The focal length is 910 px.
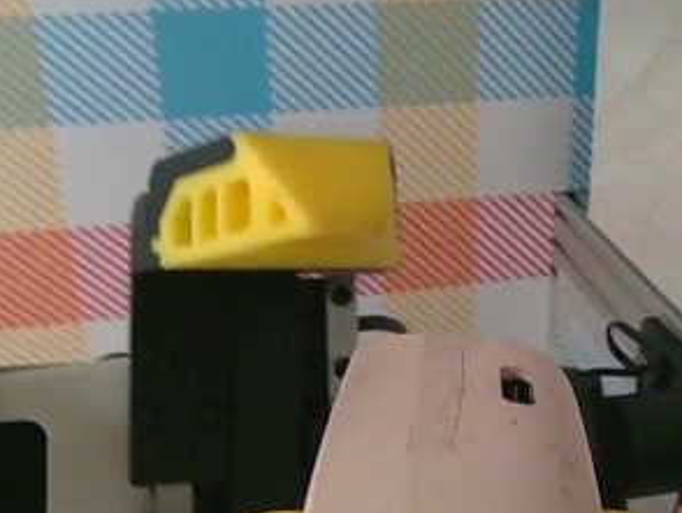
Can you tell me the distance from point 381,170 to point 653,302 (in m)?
0.484

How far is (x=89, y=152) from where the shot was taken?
75.4cm

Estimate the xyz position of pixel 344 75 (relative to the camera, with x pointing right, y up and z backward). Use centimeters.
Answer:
(0.4, 14.9, -75.0)

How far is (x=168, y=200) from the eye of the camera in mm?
233

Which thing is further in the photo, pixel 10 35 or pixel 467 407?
pixel 10 35

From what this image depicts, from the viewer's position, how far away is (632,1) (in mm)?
611

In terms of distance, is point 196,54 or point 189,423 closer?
point 189,423

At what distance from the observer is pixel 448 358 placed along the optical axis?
9.5 centimetres

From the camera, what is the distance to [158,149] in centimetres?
75.9

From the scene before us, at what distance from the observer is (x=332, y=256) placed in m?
0.197

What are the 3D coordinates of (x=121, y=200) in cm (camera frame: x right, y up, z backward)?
(-17.9, 4.7, -77.3)

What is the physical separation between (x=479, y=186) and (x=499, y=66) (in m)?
0.109

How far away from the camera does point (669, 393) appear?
53.3 centimetres

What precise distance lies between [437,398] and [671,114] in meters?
0.530

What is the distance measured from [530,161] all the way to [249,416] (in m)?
0.603

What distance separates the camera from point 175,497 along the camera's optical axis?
244 millimetres

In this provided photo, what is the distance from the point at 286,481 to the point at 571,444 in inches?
6.58

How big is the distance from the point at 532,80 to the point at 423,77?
9.6cm

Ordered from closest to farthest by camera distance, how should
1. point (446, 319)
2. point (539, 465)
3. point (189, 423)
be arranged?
point (539, 465) → point (189, 423) → point (446, 319)

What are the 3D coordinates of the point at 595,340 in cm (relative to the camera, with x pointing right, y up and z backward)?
(21.2, -7.0, -74.6)

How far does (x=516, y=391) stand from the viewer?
0.093 meters

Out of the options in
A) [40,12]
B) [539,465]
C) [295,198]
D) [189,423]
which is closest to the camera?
[539,465]

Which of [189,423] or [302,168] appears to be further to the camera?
[189,423]
